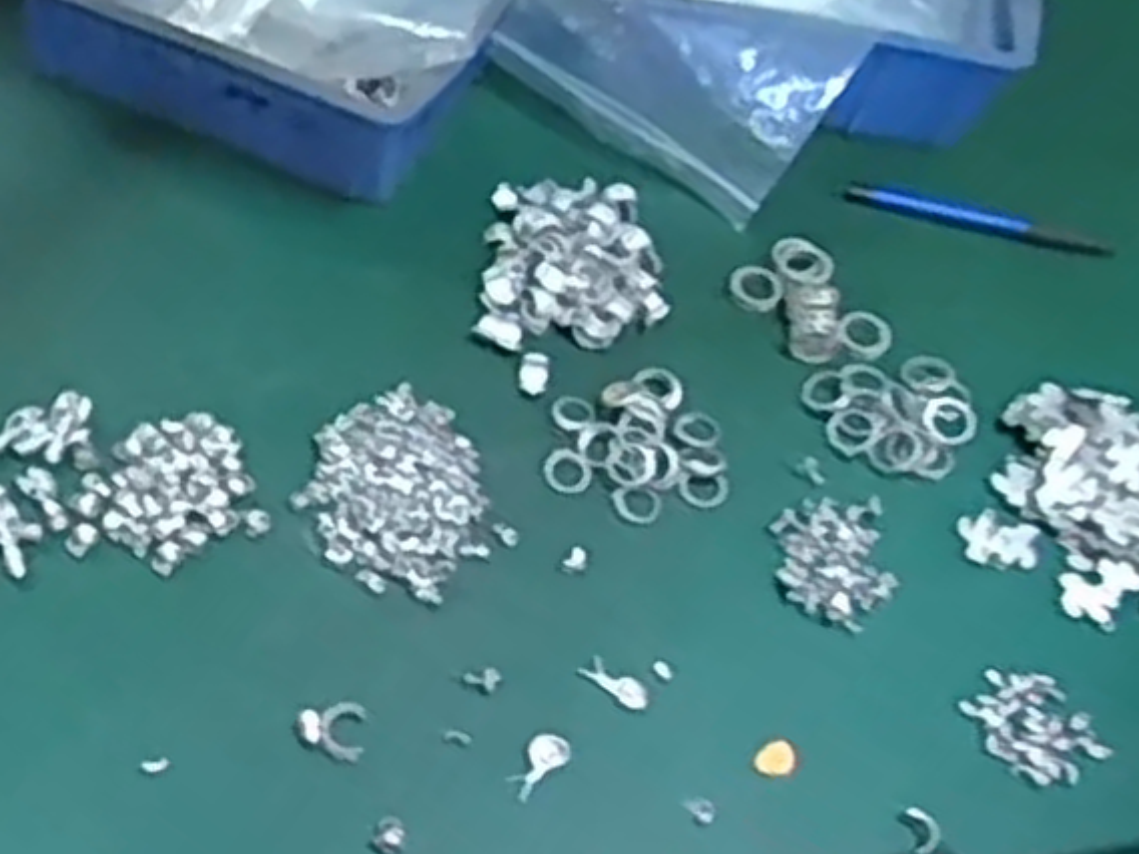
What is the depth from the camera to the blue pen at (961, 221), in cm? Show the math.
Edge pixels: (845, 190), (1110, 251)
Physical size across the view ≈ 14.7 cm
Size in pixels = sqrt((1110 - 845)^2 + (251 - 190)^2) = 272 px
Focal length ≈ 1440 px
Depth = focal length * physical size / size in pixels = 1440 * 14.7 / 272 = 77.8 cm
